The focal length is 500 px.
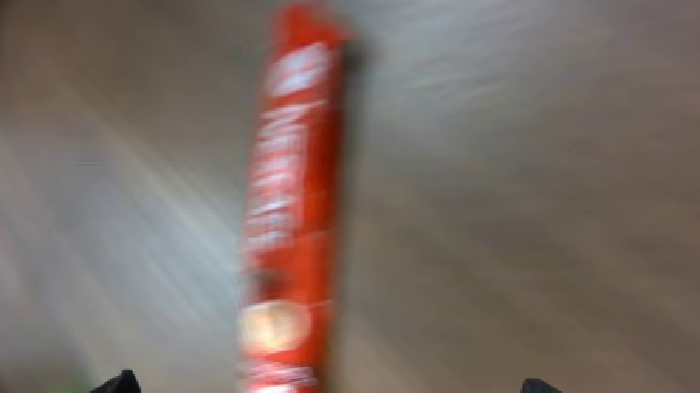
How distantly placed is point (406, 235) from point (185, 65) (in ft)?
0.373

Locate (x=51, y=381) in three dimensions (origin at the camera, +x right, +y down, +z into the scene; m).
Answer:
(-0.160, 0.099, 0.257)

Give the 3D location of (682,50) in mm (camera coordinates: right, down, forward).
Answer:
(74, -33, 116)

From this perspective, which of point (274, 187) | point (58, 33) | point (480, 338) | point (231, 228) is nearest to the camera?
point (480, 338)

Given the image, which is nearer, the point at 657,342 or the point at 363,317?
the point at 657,342

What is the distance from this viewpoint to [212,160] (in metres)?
0.191

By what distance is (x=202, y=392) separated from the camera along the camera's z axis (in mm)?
198

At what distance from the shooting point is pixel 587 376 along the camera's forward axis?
12.6 cm

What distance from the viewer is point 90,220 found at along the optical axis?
234 mm

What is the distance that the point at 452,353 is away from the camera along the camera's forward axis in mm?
144

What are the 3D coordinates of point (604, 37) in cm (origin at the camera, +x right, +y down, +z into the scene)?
(6.1, -3.8, 12.4)

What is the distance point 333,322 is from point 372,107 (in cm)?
7.1

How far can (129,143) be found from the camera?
8.54 inches

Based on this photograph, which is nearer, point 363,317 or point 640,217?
point 640,217

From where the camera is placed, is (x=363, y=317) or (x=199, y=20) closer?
(x=363, y=317)

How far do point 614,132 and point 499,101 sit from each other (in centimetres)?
2.9

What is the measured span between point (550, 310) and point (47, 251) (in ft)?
0.805

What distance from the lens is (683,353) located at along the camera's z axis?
0.382 ft

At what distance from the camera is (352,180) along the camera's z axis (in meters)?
0.160

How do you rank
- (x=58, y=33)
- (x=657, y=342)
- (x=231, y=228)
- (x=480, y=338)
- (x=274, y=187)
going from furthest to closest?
(x=58, y=33) > (x=231, y=228) > (x=274, y=187) > (x=480, y=338) > (x=657, y=342)

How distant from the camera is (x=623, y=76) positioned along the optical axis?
12.2 centimetres

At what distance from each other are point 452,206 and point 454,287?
0.075 feet

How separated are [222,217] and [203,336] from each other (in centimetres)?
5.0
